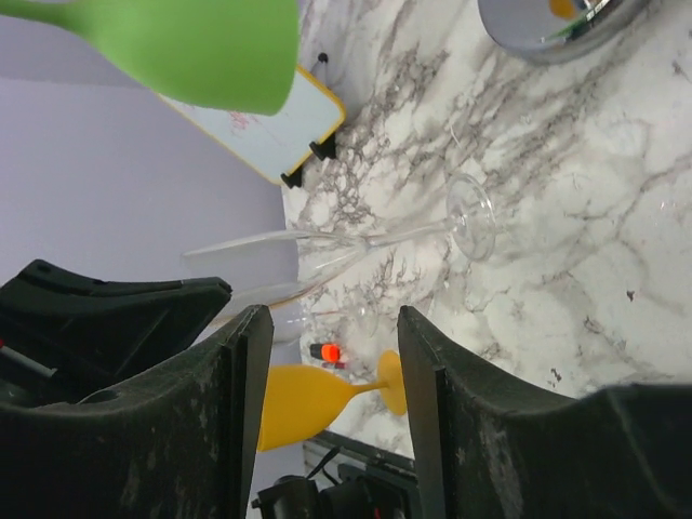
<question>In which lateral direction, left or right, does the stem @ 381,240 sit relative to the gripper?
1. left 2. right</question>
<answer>2</answer>
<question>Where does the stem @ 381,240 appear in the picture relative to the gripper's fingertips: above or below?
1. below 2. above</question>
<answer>2</answer>
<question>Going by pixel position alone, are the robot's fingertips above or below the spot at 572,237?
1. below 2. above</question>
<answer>1</answer>
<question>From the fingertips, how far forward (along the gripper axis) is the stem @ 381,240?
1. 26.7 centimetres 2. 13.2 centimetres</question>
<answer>1</answer>
